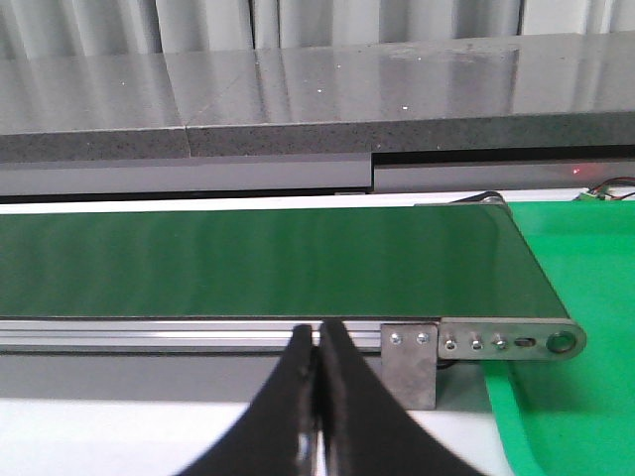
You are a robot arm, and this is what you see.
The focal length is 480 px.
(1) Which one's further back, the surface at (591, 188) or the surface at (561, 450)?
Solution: The surface at (591, 188)
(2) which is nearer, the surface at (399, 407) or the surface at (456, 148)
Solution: The surface at (399, 407)
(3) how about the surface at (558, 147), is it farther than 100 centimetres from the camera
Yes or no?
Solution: No
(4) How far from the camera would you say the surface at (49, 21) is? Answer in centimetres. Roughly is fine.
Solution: 113 centimetres
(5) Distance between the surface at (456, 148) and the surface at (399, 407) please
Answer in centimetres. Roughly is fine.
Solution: 51 centimetres
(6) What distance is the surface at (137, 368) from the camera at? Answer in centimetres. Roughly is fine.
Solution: 37 centimetres
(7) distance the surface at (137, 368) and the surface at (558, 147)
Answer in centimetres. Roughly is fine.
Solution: 49 centimetres
